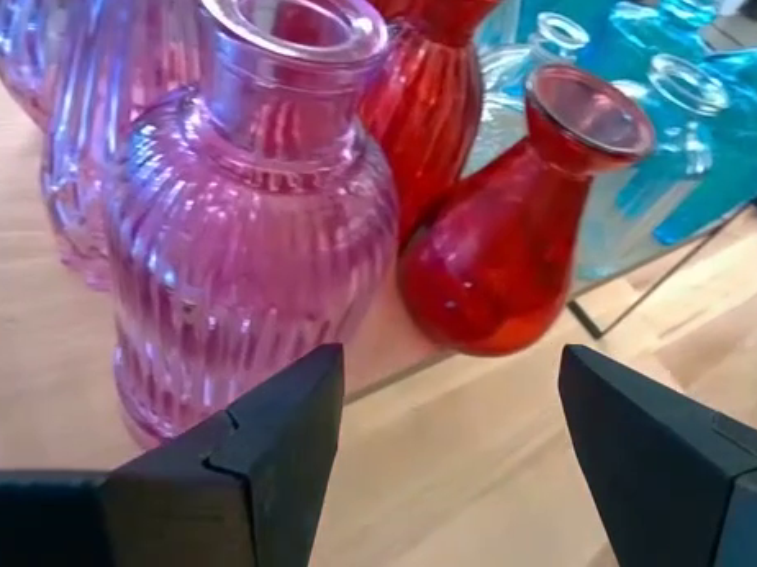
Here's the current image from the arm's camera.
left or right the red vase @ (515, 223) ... right
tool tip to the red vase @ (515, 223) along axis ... 7.3cm
